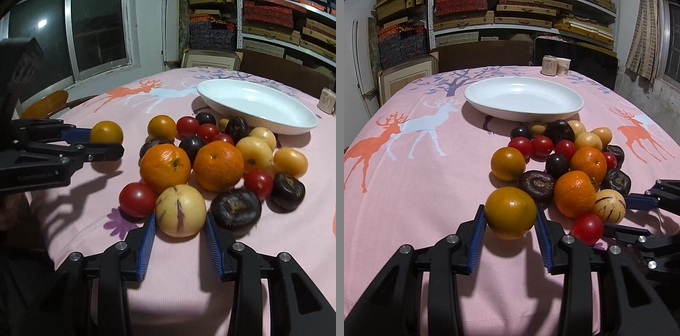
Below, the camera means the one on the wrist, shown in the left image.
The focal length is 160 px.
Depth check: which is nearer the camera, point (219, 294) or point (206, 92)?
Answer: Point (219, 294).
Along the viewing direction, how far away is point (231, 163)? Round it. Spell it out.
Answer: Twelve centimetres.
Which one's further back, point (194, 266) or point (102, 182)?
Answer: Point (102, 182).
How far into the scene is point (85, 159), counting from the camera? Round it. Spell it out.
Answer: Twelve centimetres.
If I'm looking through this camera, how far away is point (160, 172)? Round it. Spell it out.
Answer: Thirteen centimetres.
Estimate the distance that separates point (206, 92) and point (219, 294). Round it. Spell it out.
Answer: Thirty-four centimetres.
